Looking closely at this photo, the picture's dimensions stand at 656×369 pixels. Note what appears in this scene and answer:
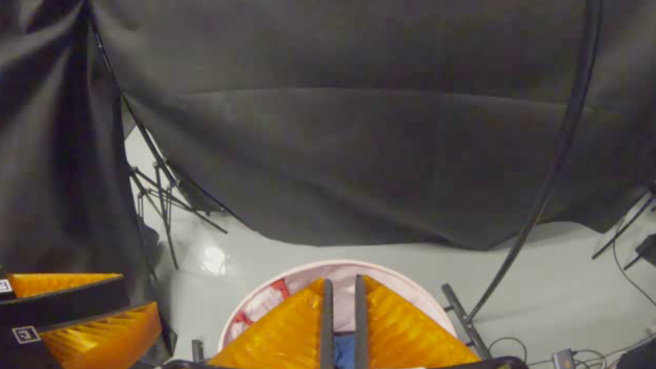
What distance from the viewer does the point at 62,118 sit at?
0.589 metres

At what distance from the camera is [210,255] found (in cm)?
129.9

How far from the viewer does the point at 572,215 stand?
94.0 centimetres

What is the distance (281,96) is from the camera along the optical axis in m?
0.684

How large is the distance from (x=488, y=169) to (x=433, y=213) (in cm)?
25.8

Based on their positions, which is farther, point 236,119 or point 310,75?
point 236,119

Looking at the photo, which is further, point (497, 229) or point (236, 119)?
point (497, 229)

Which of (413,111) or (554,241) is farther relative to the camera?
(554,241)

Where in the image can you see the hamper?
(241, 300)

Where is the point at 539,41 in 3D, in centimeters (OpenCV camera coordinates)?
(38.8, -28.5, 46.3)

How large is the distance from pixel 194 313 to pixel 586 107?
1.473 metres

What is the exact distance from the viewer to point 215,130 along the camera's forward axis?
797 mm

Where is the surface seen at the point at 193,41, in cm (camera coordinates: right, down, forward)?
(-30.1, -34.8, 62.6)

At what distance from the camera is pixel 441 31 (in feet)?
1.679

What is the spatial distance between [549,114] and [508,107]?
0.319 feet

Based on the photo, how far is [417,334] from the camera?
98 millimetres

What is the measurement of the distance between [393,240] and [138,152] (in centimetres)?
96.2

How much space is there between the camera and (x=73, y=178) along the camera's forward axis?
0.661 m
